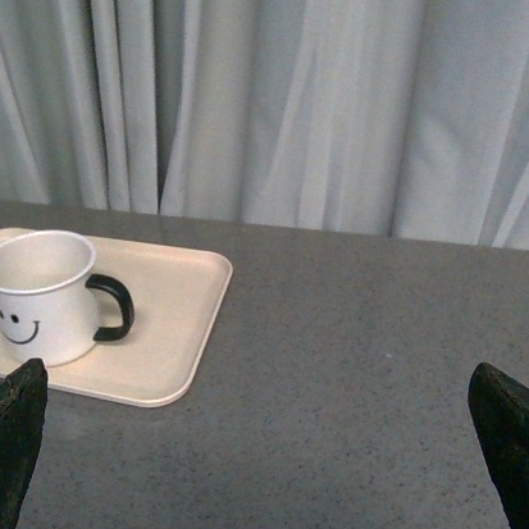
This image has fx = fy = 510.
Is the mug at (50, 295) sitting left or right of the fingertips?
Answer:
It's left for the mug at (50, 295).
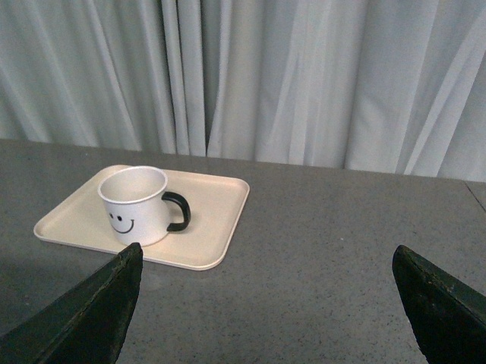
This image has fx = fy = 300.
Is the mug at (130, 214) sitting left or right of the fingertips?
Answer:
It's left for the mug at (130, 214).
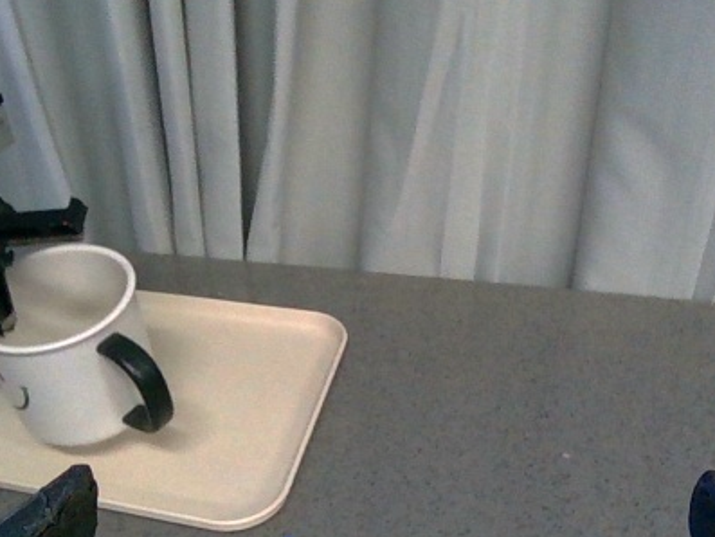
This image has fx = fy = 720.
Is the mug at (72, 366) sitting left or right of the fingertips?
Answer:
It's left for the mug at (72, 366).
